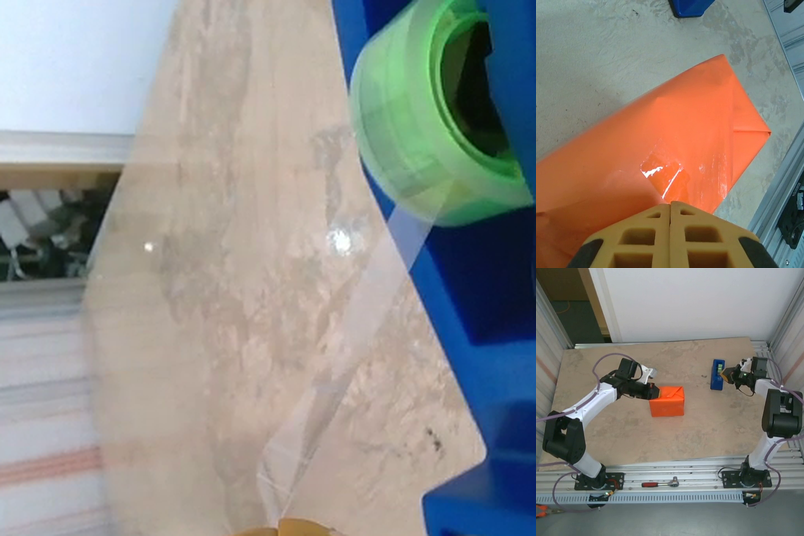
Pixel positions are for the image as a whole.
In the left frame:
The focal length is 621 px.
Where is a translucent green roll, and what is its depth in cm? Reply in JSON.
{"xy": [431, 98], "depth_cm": 10.2}
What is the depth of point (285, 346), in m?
0.332
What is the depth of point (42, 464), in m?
0.873
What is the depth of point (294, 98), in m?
0.295
